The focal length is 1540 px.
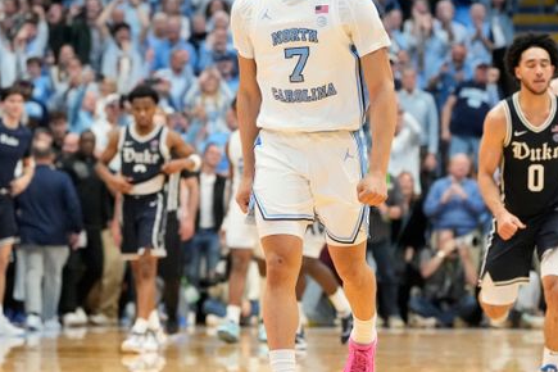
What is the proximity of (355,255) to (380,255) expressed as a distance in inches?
400

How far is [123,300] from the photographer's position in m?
18.5

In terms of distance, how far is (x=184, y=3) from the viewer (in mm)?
21032

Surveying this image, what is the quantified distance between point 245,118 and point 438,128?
11.6 m

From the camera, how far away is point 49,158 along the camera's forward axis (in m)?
16.6

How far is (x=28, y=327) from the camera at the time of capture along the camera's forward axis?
16223mm

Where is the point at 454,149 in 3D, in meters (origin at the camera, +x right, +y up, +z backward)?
(2.10, 0.44, -18.36)

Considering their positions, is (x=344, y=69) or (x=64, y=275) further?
(x=64, y=275)

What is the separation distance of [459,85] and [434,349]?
576cm

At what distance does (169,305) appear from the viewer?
1531 cm

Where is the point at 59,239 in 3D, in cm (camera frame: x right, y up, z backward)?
(-234, -57, -1644)

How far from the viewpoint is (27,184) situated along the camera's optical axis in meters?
15.5

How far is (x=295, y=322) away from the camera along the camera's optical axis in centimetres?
687

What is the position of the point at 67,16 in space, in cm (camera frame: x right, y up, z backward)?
(-281, 226, -2034)

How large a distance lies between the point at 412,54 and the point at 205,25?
2.83 metres

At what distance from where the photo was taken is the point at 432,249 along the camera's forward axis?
17.8 m

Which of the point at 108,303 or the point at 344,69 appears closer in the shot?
the point at 344,69

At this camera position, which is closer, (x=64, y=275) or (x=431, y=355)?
(x=431, y=355)

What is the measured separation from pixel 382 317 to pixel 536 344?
3.68 meters

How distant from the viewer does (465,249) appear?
1756 cm

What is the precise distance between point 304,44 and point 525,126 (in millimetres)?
2758

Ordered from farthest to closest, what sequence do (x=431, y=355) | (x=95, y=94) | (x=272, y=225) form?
(x=95, y=94)
(x=431, y=355)
(x=272, y=225)

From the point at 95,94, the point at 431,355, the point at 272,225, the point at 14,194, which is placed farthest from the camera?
the point at 95,94
